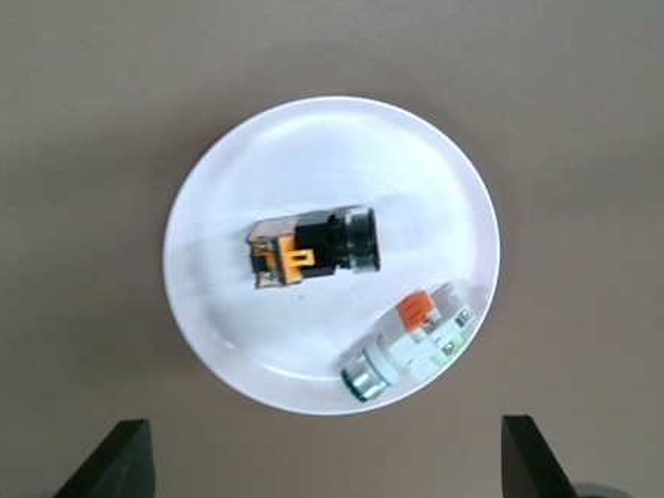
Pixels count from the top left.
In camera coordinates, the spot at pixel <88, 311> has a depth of 346 millimetres.
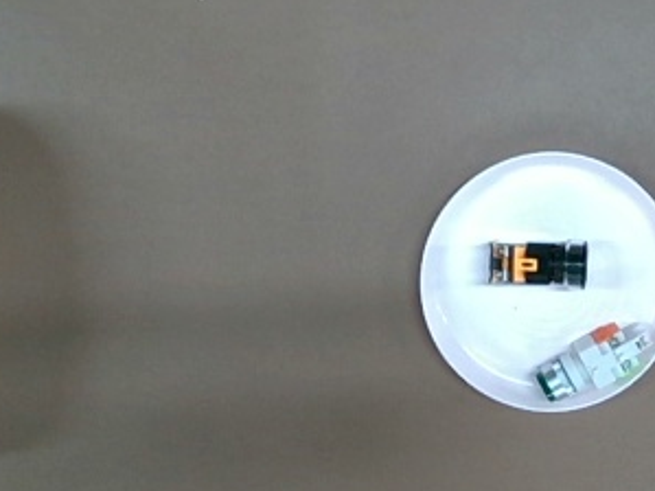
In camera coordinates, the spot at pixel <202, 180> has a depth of 635 millimetres.
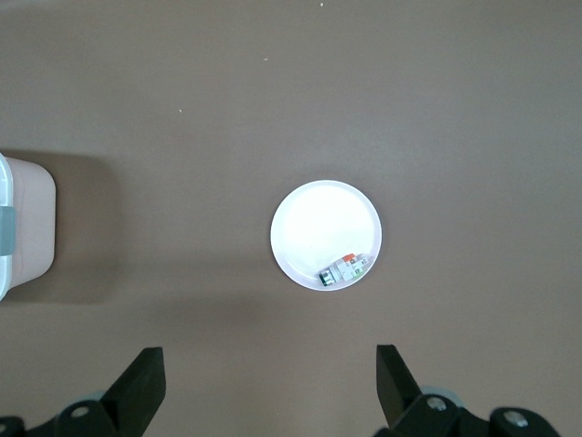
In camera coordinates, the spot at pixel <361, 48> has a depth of 596 millimetres.
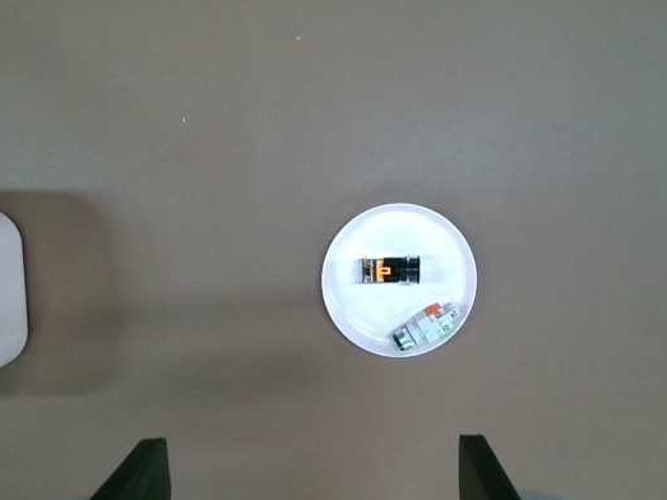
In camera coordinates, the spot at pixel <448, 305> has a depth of 594 millimetres.
